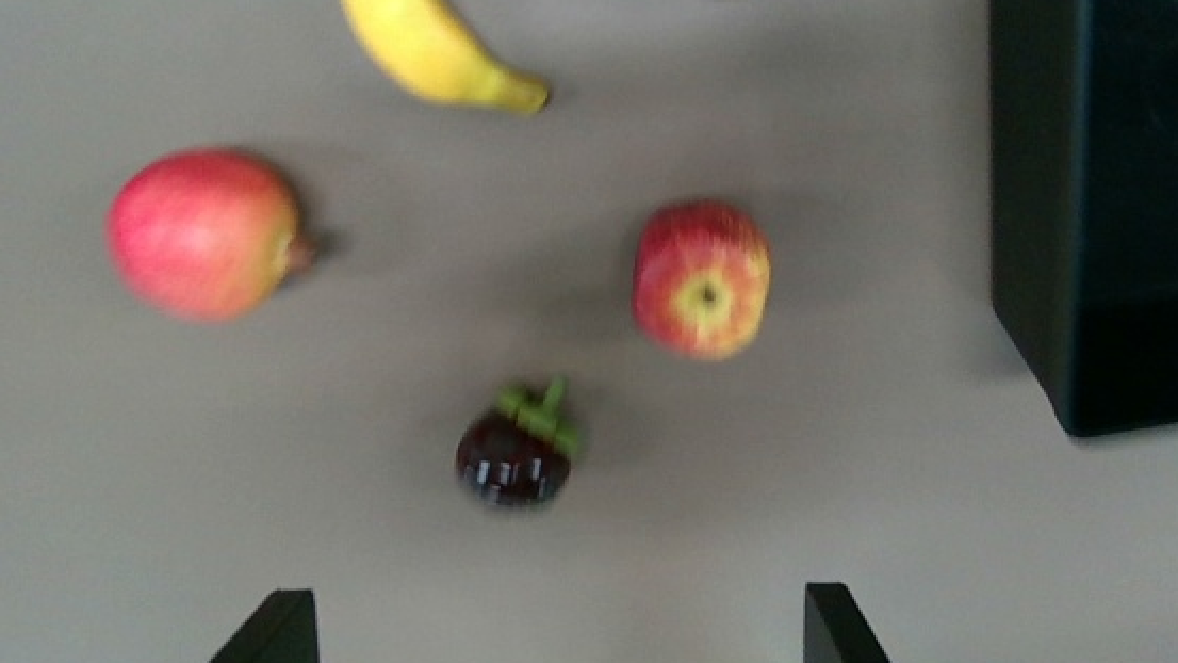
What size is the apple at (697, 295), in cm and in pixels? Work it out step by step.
Physical span ~ 7.4 cm
Edges: (688, 354), (714, 201)
Apparent span = sqrt((714 - 688)**2 + (354 - 201)**2) = 155 px
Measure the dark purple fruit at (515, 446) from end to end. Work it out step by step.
Physical span ~ 6.6 cm
Edges: (457, 456), (579, 437)
Apparent span = sqrt((579 - 457)**2 + (456 - 437)**2) = 123 px
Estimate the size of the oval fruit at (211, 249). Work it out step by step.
Physical span ~ 7.8 cm
Edges: (177, 151), (234, 316)
Apparent span = sqrt((234 - 177)**2 + (316 - 151)**2) = 175 px
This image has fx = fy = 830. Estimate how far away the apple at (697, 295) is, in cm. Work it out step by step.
Distance from the camera = focal length * physical span / apparent span = 830 * 7.4 / 155 = 39.6 cm
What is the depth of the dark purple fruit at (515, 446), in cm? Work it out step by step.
Distance from the camera = focal length * physical span / apparent span = 830 * 6.6 / 123 = 44.5 cm
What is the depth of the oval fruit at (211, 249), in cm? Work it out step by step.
Distance from the camera = focal length * physical span / apparent span = 830 * 7.8 / 175 = 37.0 cm
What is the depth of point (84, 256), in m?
0.43
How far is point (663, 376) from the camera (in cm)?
46.0
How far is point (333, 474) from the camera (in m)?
0.49
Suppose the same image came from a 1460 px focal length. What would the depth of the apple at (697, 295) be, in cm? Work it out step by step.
Distance from the camera = focal length * physical span / apparent span = 1460 * 7.4 / 155 = 69.7 cm
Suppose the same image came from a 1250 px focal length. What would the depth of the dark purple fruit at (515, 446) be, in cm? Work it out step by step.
Distance from the camera = focal length * physical span / apparent span = 1250 * 6.6 / 123 = 67.1 cm
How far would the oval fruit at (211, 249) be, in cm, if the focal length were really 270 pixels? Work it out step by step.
Distance from the camera = focal length * physical span / apparent span = 270 * 7.8 / 175 = 12.0 cm
